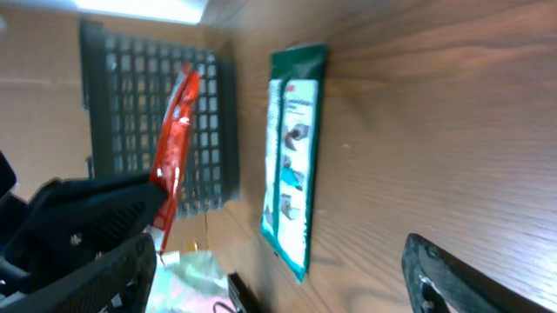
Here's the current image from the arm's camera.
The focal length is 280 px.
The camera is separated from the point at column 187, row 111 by 19.0cm.
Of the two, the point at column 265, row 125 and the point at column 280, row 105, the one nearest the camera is the point at column 280, row 105.
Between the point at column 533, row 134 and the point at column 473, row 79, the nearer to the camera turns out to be the point at column 533, row 134.
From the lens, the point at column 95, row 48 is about 48.1cm away.
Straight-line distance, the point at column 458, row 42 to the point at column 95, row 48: 53.4cm.
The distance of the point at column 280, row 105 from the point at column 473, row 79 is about 24.3cm.
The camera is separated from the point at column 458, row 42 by 18.0cm.
